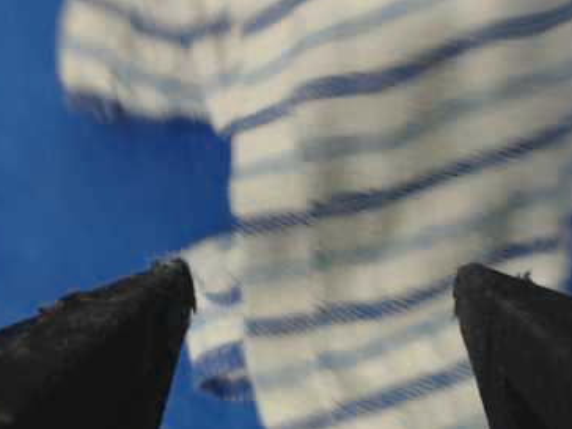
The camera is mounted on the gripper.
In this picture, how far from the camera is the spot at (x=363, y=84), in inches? 8.0
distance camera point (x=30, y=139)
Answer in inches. 10.7
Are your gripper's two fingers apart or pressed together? Apart
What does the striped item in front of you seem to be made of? Woven fabric
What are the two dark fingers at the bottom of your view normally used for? They are normally used for gripping and picking up objects.
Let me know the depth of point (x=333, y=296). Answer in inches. 8.3
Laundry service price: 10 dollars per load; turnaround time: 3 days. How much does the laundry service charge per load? The laundry service charges 10 dollars per load.
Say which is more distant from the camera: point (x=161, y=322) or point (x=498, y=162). point (x=498, y=162)
